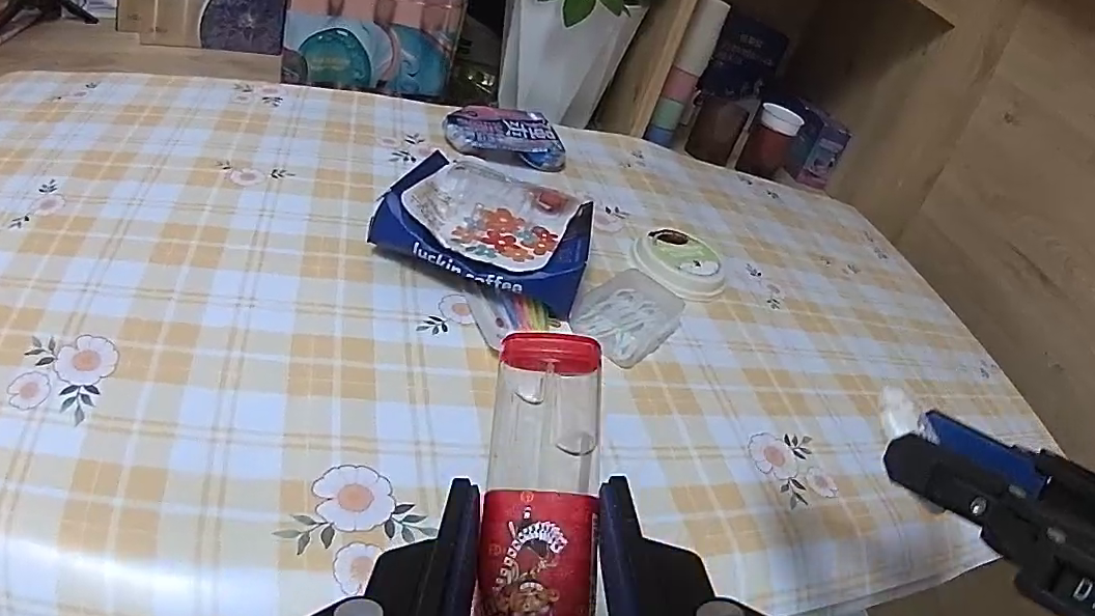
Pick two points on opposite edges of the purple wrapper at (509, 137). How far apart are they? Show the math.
Physical size ≈ 12.1 cm
Endpoints: (443, 126), (563, 146)
Apparent size = √((563 - 443)² + (146 - 126)²) = 122 px
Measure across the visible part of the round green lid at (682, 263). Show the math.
Physical size ≈ 8.4 cm
Endpoints: (638, 236), (723, 288)
Apparent size = √((723 - 638)² + (288 - 236)²) = 100 px
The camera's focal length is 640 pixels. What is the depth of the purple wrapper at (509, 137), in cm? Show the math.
Depth = focal length × physical size / apparent size = 640 × 12.1 / 122 = 63.5 cm
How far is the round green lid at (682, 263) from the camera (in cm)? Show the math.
Depth = focal length × physical size / apparent size = 640 × 8.4 / 100 = 53.8 cm
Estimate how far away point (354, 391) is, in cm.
33.9
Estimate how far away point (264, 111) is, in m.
0.563
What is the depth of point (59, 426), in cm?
25.3
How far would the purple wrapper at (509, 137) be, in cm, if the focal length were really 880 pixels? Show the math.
Depth = focal length × physical size / apparent size = 880 × 12.1 / 122 = 87.3 cm
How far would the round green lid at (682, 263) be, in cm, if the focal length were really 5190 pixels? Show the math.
Depth = focal length × physical size / apparent size = 5190 × 8.4 / 100 = 436.0 cm
